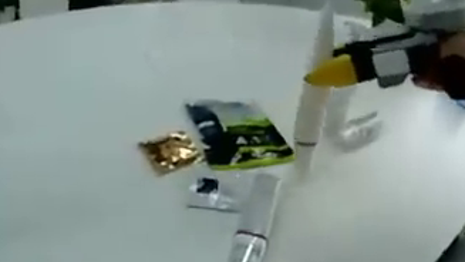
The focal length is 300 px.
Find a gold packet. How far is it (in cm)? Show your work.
Position in the image: (171, 153)
Edges: (148, 159), (195, 144)
Apparent size = sqrt((195 - 148)^2 + (159 - 144)^2) = 49 px
True size ≈ 6.2 cm
Depth = focal length * true size / apparent size = 300 * 6.2 / 49 = 38.0 cm
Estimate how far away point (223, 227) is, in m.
0.282
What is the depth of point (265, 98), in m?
0.501
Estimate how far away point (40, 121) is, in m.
0.375
